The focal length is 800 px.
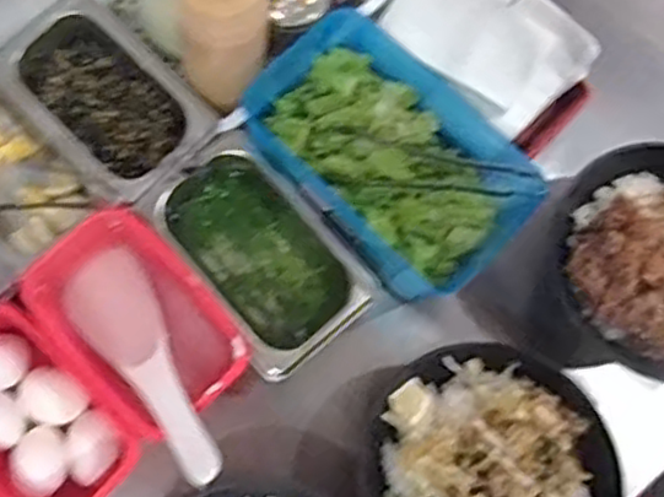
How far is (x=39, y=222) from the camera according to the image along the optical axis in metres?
0.634

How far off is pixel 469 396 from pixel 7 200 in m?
0.405

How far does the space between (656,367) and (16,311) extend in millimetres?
467

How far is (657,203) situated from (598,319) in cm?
11.0

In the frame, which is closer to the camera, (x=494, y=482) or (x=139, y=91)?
(x=494, y=482)

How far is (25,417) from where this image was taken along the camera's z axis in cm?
58.9

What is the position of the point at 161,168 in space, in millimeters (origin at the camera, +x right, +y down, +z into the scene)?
(-134, -62, 614)

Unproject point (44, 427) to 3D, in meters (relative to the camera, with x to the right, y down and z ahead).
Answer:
(-0.216, 0.135, 0.591)

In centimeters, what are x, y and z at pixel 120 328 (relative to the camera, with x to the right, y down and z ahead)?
(-16.1, 6.1, 60.0)

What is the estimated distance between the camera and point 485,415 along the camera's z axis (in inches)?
24.07

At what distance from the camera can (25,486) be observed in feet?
1.867

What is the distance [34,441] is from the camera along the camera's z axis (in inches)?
22.92

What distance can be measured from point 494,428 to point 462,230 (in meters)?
0.150

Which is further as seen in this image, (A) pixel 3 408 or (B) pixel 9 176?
(B) pixel 9 176

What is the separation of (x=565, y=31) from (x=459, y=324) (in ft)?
0.825

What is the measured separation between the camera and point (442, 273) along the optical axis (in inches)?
25.13

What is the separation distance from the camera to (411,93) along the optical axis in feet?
2.063

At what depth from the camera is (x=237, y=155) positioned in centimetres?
62.0

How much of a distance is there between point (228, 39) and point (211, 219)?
15.2cm

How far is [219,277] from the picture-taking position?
2.107 feet

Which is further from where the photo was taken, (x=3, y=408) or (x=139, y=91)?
(x=139, y=91)
